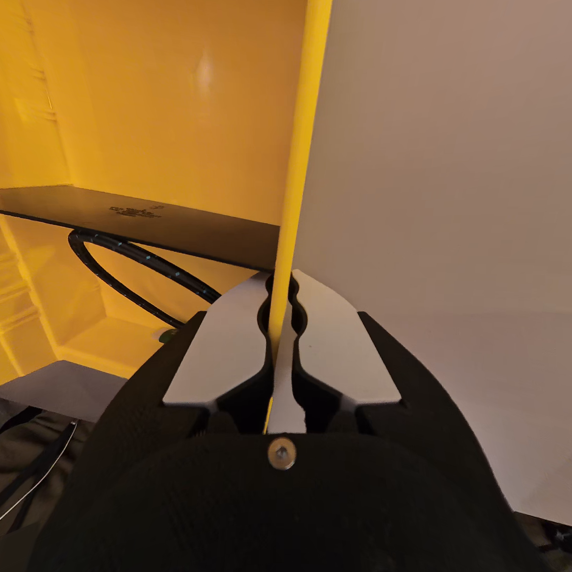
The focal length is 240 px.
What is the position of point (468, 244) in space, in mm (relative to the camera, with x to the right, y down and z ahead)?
(118, -27, 154)

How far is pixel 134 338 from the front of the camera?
0.226 m

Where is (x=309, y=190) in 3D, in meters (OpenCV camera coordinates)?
(0.015, -0.064, 0.160)

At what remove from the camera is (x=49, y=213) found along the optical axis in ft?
0.426

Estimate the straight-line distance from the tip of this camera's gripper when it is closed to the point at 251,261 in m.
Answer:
0.039

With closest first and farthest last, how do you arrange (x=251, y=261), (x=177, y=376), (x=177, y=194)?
(x=177, y=376), (x=251, y=261), (x=177, y=194)

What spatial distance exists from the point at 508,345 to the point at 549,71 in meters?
0.164

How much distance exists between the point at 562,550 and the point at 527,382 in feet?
7.581

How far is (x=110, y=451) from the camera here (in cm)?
5.4

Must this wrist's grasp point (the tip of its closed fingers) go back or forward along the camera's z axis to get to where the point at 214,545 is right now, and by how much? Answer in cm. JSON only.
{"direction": "back", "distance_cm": 10.6}

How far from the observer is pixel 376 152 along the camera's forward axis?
0.469ft

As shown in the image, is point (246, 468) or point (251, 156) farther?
point (251, 156)

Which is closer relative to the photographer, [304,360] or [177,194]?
[304,360]

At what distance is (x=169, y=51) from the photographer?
14.1 centimetres

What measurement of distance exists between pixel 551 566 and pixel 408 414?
2614mm

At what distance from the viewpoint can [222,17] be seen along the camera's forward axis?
0.130 m

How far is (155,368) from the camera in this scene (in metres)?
0.073

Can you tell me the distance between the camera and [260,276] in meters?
0.120

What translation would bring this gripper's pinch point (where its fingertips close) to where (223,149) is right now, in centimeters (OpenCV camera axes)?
(-4.0, -8.3, 1.2)

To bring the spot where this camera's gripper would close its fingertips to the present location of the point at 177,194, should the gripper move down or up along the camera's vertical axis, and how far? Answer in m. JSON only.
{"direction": "up", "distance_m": 0.060}

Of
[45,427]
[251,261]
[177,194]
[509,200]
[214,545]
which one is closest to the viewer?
[214,545]

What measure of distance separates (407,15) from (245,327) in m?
0.166

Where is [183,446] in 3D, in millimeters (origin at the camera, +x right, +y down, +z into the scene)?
(-22, 34, 52)

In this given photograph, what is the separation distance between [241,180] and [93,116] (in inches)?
4.35

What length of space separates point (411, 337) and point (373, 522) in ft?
0.569

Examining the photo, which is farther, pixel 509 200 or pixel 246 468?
pixel 509 200

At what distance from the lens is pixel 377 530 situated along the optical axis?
0.133 ft
